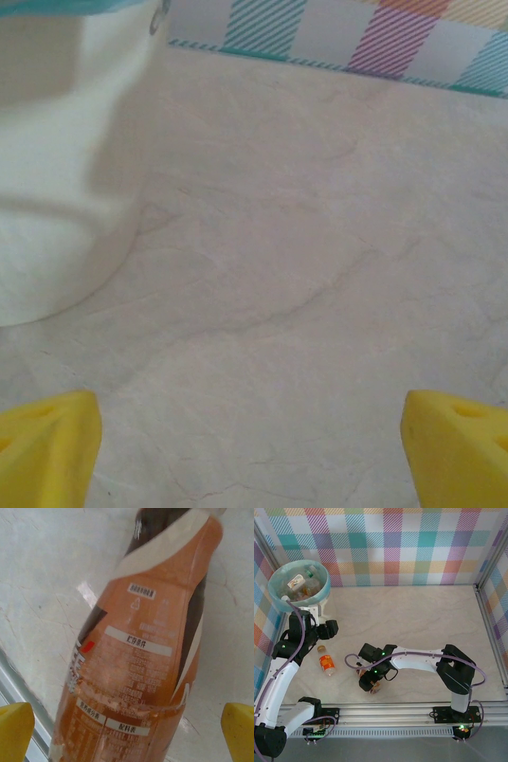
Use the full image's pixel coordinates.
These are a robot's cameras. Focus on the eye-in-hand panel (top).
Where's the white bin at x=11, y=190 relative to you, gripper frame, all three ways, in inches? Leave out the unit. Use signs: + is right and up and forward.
(-3.8, 0.9, 3.7)
